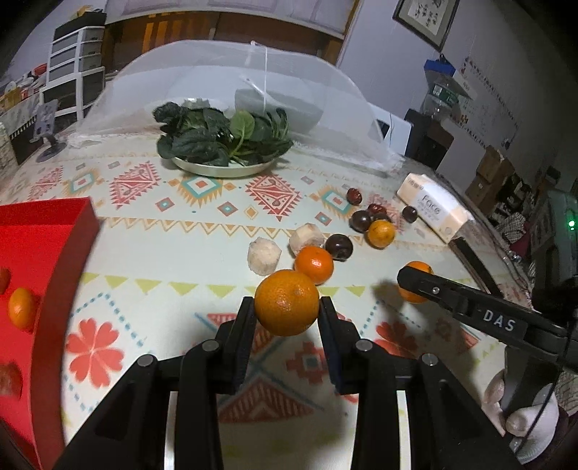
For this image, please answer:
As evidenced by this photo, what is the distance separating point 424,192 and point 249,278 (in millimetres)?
335

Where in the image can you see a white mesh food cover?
(235,83)

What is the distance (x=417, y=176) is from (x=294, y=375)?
389mm

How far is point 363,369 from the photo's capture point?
69 mm

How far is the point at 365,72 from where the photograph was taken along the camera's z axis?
1043mm

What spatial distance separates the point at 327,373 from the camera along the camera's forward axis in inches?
5.51

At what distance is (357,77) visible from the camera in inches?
42.21

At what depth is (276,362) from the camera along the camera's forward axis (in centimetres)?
13.8

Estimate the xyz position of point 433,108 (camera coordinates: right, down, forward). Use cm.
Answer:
(108.7, -101.3, 114.6)

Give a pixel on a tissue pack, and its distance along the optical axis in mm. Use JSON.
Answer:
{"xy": [433, 206], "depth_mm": 323}

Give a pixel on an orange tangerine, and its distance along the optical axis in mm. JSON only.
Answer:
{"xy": [287, 303], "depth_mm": 102}

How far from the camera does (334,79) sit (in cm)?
36.7

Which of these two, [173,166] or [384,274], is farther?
[173,166]

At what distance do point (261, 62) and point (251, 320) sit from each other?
485mm

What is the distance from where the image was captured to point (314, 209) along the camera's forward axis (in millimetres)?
273

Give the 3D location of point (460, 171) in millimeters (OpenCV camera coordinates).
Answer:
(1861, -792, 1752)

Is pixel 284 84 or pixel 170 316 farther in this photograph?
pixel 284 84

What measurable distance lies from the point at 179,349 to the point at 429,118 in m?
1.739

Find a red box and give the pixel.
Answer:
[47, 253]

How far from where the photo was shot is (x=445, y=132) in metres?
1.141
